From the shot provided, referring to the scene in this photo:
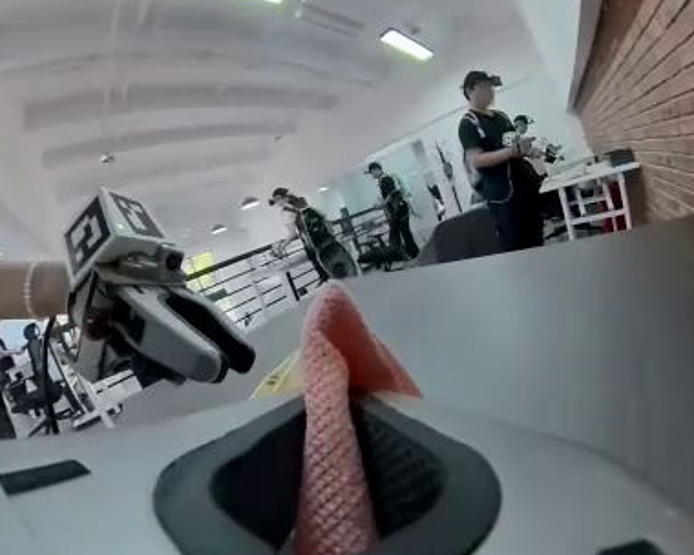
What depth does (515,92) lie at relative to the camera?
3.504 metres

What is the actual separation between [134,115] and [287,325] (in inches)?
167.30

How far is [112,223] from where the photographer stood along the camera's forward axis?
166 millimetres

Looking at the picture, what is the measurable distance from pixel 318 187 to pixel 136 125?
11.513 ft

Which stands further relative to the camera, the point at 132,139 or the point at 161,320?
the point at 132,139

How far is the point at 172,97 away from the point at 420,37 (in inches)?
148.14

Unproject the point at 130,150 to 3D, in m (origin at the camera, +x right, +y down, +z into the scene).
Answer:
(-3.472, -1.965, 3.376)

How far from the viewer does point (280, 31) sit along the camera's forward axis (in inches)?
101.88

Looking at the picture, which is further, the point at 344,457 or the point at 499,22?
the point at 499,22

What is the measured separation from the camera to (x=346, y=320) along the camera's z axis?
0.357 feet

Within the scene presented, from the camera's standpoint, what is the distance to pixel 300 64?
3468mm

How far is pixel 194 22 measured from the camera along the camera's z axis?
1.885 meters

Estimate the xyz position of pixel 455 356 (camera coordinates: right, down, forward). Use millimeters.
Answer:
(138, 103, 336)

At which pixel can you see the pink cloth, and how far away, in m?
[333,325], 0.108 m

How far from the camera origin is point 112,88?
2.144 metres

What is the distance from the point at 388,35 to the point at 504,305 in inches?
146.09

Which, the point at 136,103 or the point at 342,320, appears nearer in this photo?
the point at 342,320

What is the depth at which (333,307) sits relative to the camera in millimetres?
108
